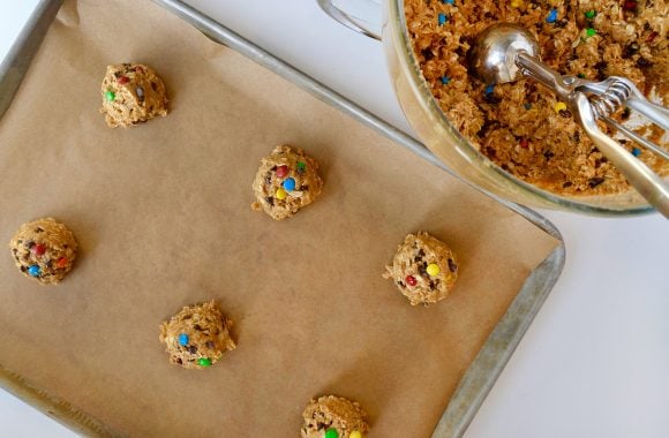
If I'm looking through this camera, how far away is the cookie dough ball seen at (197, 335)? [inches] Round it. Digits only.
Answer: 26
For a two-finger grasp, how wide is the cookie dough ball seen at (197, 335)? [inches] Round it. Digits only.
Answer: 2
